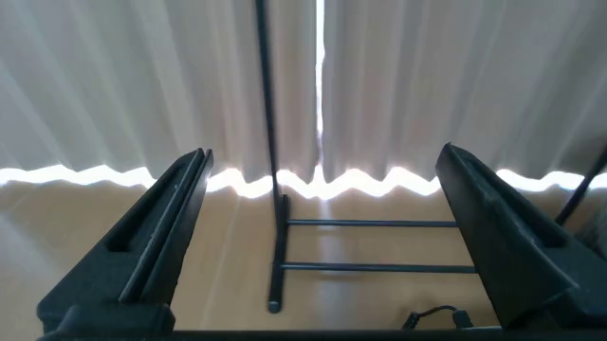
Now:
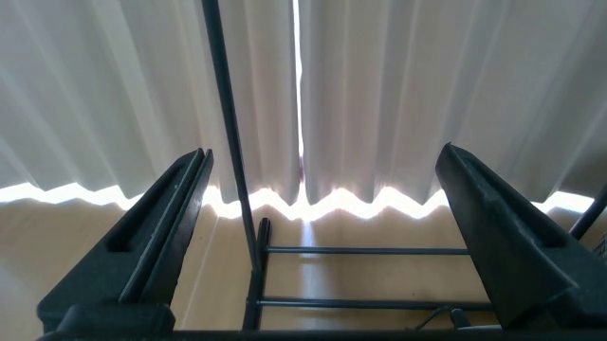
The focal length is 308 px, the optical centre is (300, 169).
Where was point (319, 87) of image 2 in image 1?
[337, 72]
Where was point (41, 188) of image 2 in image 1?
[73, 169]
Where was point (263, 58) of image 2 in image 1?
[287, 45]
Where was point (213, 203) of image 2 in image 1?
[234, 184]
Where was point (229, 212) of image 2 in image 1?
[250, 191]
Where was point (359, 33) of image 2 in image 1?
[376, 23]
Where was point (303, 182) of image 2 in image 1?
[319, 163]
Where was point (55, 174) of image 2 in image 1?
[87, 157]
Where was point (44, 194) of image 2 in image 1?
[75, 175]
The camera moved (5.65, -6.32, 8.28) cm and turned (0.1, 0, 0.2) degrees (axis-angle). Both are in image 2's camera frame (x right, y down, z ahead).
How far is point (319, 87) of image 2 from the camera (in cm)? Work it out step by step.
In image 1: (337, 72)
Lens distortion: small
With the camera's turn undone = (337, 72) rotated by (-0.1, 0, -0.2) degrees = (337, 72)
Parallax in x = 337 - 319 = 18 px
Pixels from centre = 337 - 300 = 37 px
Depth = (focal length * move right - pixels from centre * move ahead) / parallax = (308 * 5.65 - 37 * 8.28) / 18 = (1740.2 - 306.36) / 18 = 1433.84 / 18 = 79.7 cm
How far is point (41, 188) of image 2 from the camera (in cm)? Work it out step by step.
In image 1: (73, 169)
Lens distortion: small
With the camera's turn undone = (73, 169) rotated by (-0.1, 0, -0.2) degrees = (73, 170)
Parallax in x = 73 - 41 = 32 px
Pixels from centre = 73 - 300 = -227 px
Depth = (focal length * move right - pixels from centre * move ahead) / parallax = (308 * 5.65 - (-227) * 8.28) / 32 = (1740.2 - (-1879.56)) / 32 = 3619.76 / 32 = 113.1 cm
